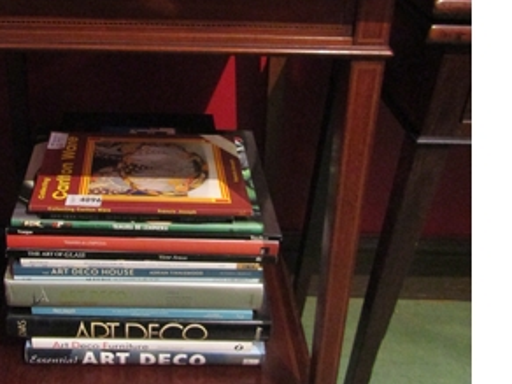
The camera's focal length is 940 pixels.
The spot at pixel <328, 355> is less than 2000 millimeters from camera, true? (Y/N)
Y

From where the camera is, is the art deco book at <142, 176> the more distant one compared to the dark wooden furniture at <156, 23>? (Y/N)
Y

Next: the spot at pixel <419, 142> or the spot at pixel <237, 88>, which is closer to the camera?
the spot at pixel <419, 142>

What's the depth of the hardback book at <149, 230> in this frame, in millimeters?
1111 millimeters

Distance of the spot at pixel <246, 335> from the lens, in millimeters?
1188 millimeters

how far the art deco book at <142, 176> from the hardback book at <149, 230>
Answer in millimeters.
79 millimeters

